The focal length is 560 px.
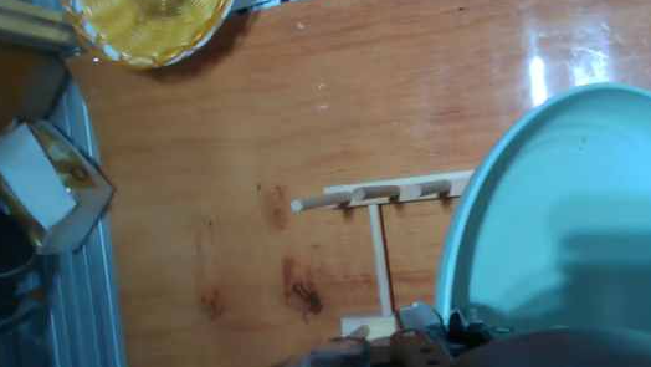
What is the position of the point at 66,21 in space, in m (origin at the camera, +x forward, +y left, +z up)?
(0.554, 0.249, 0.155)

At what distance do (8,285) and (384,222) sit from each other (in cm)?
39.0

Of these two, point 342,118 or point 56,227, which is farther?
point 56,227

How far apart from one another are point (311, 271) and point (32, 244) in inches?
11.08

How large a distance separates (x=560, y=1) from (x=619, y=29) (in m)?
0.046

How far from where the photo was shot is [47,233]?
55.1 centimetres

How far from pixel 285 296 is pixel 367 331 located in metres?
0.097

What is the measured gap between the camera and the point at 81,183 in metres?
0.561

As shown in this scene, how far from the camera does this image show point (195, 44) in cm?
49.9

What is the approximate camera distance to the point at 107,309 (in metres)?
0.608

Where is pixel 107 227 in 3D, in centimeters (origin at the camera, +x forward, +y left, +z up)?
(60.1, 23.0, -4.6)

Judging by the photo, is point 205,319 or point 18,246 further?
point 18,246

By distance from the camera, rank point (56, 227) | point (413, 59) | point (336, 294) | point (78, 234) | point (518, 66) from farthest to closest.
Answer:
point (78, 234) → point (56, 227) → point (336, 294) → point (413, 59) → point (518, 66)

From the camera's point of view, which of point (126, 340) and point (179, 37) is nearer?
point (179, 37)

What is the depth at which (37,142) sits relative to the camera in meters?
0.575

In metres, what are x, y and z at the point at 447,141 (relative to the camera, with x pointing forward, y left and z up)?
(0.453, -0.099, 0.034)

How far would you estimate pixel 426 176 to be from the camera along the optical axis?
1.477 feet

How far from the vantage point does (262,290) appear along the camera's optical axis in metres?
0.529

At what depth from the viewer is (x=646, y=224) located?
247 millimetres

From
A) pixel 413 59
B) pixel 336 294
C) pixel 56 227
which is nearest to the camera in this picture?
pixel 413 59

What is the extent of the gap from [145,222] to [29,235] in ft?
0.361

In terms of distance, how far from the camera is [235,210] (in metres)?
0.537

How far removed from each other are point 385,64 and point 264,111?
4.80 inches
